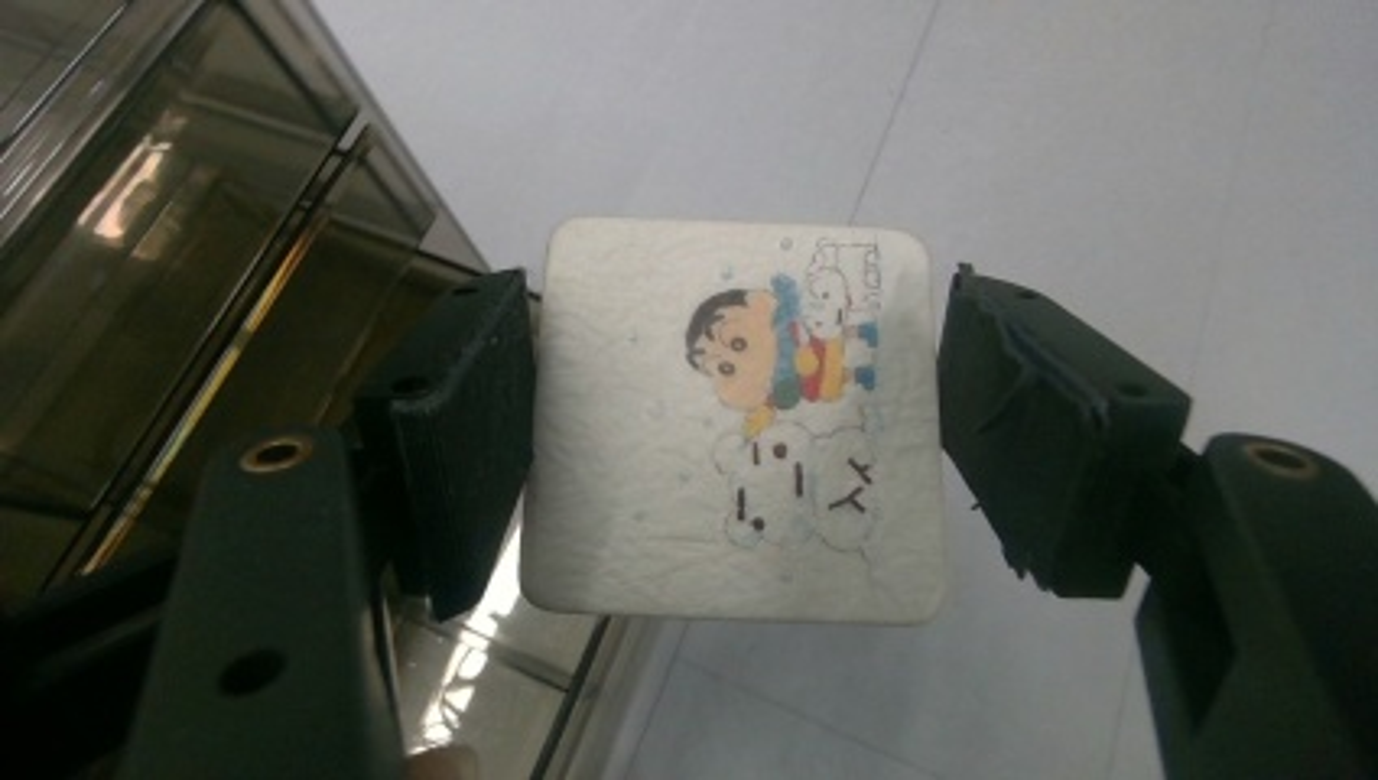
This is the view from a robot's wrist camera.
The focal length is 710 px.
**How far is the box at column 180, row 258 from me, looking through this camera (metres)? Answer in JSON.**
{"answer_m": 0.108}

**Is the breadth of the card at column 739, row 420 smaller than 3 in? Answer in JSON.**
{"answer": true}

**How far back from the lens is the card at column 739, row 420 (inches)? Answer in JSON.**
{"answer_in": 3.5}

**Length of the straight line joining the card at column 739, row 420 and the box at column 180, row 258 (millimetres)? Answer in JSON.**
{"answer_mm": 90}

